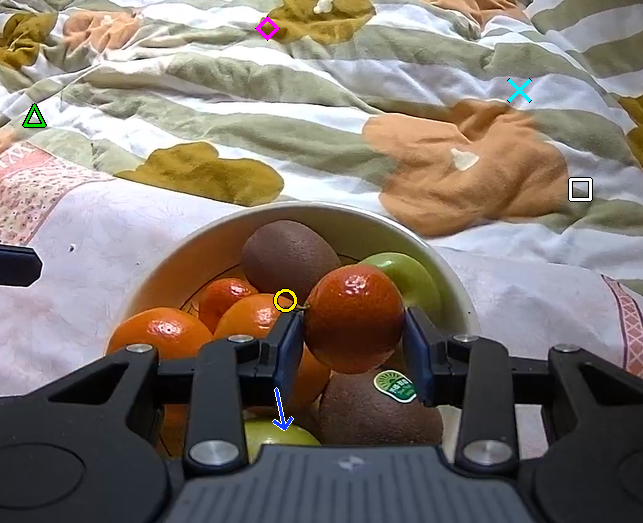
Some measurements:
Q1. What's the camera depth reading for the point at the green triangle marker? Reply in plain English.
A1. The camera sees the point at the green triangle marker at a depth of 0.840 meters.

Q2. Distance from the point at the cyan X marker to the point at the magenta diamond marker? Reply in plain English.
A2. The point at the cyan X marker lies at a distance from the point at the magenta diamond marker of about 0.509 meters.

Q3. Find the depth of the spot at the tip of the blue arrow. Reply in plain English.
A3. The spot at the tip of the blue arrow lies at roughly 0.190 meters from the camera.

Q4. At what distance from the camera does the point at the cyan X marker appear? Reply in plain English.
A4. The photo places the point at the cyan X marker at a depth of 0.621 meters.

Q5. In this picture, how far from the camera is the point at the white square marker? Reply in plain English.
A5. The point at the white square marker is at a depth of 0.518 meters.

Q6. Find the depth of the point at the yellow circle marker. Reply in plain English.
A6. The point at the yellow circle marker sits 0.213 meters from the camera.

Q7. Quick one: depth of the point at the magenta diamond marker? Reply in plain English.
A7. The distance from the camera to the point at the magenta diamond marker is 0.839 meters.

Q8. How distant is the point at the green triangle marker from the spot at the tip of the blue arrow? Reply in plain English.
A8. The 3D distance between the spot at the tip of the blue arrow and the point at the green triangle marker comes to 0.971 meters.

